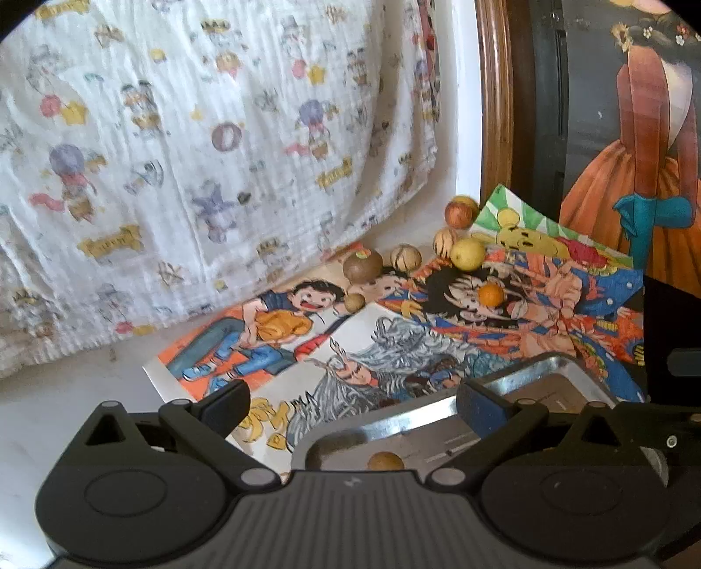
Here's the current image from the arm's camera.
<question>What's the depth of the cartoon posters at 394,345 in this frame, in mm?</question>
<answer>365</answer>
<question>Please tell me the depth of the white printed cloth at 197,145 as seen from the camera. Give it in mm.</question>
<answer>294</answer>
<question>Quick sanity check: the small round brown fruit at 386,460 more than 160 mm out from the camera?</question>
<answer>yes</answer>
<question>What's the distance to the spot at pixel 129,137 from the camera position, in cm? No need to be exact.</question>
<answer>24</answer>
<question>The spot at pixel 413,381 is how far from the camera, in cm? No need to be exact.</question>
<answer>32</answer>
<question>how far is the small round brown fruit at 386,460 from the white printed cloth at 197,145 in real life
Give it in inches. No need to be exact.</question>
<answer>14</answer>
